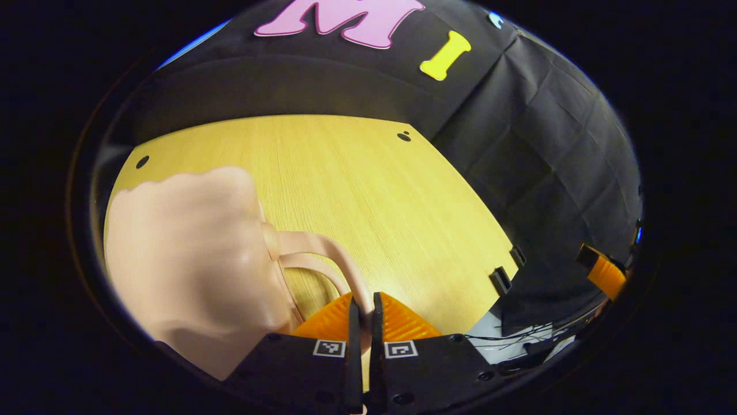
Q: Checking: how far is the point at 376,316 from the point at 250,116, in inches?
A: 22 in.
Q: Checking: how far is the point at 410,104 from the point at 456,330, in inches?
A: 28 in.
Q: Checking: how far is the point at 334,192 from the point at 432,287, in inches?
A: 10 in.
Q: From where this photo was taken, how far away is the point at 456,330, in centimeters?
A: 24 cm.
